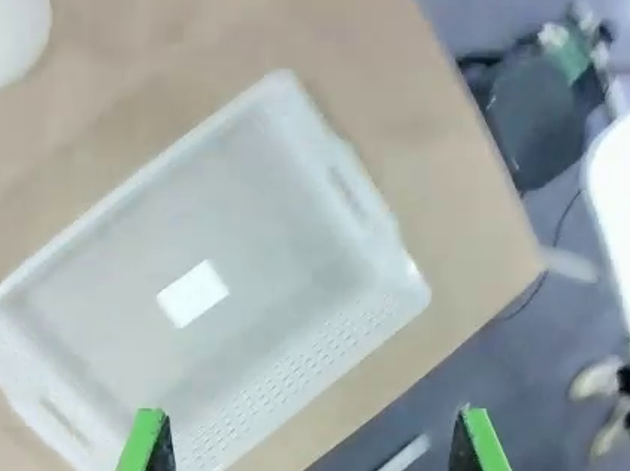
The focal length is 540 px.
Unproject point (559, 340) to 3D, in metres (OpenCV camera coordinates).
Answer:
(0.886, 0.362, 1.785)

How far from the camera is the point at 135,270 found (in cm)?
40.9

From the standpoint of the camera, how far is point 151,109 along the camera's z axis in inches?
15.59

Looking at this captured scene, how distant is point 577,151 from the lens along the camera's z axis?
113.7 centimetres

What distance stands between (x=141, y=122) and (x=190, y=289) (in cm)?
14.0

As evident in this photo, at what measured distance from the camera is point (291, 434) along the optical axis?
48.2 centimetres

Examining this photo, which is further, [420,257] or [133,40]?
[420,257]

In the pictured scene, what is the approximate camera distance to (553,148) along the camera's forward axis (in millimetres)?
1093

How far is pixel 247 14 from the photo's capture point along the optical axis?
41.1 cm

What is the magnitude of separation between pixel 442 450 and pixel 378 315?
1.476 metres

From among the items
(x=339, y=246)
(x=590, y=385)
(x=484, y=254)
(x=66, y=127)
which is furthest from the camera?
(x=590, y=385)

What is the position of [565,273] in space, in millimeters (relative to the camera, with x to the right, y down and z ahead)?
(869, 116, 1733)

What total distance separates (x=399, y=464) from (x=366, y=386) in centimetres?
130.8

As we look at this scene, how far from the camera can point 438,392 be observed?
164.4 centimetres

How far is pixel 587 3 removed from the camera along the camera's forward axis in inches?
65.31

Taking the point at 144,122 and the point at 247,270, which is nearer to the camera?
the point at 144,122

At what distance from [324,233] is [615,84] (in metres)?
1.792

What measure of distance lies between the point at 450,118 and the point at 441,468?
5.084 feet

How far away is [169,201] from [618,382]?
2.120 meters

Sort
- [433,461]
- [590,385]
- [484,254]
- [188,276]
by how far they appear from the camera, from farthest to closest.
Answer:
[590,385], [433,461], [484,254], [188,276]

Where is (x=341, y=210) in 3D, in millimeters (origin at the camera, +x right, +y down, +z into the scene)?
(23, -21, 462)

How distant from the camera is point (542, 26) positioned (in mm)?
1577

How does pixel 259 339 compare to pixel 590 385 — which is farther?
pixel 590 385
